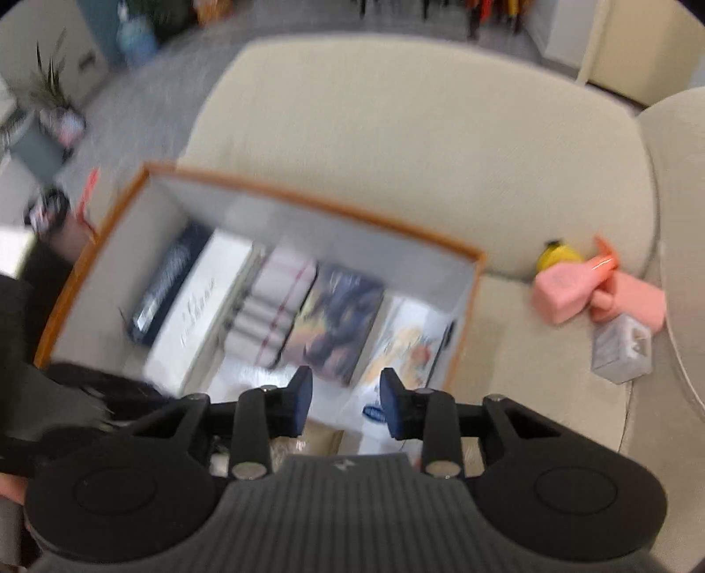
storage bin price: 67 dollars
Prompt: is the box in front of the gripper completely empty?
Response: no, it has things in it

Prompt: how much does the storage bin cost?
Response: 67 dollars

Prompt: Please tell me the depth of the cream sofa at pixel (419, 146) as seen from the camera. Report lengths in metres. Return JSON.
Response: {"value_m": 0.307}

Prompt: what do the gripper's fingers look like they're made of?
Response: they look like black plastic.

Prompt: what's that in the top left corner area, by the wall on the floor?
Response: it looks like a potted plant with long thin leaves.

